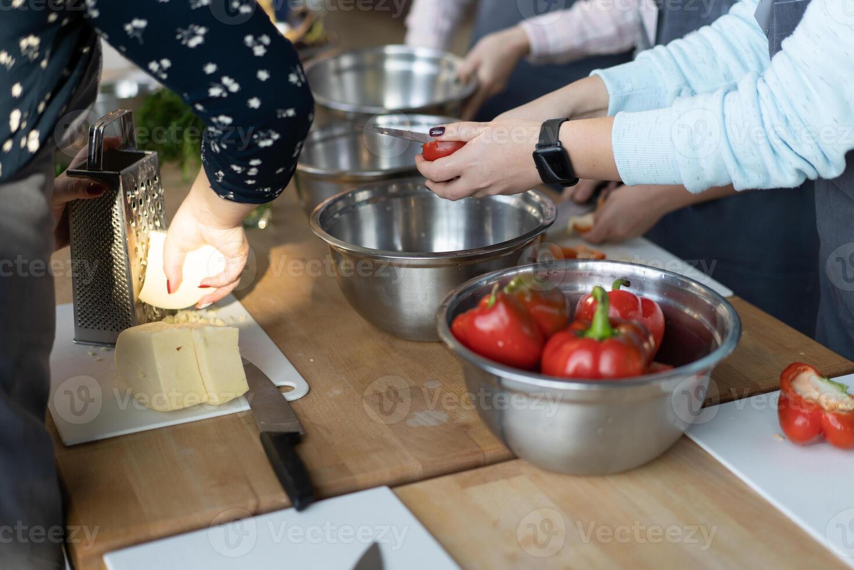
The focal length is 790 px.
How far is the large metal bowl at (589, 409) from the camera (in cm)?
81.4
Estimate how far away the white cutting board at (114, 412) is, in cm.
102.6
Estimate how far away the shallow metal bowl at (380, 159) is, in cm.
167.7
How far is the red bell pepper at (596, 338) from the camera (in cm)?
78.5
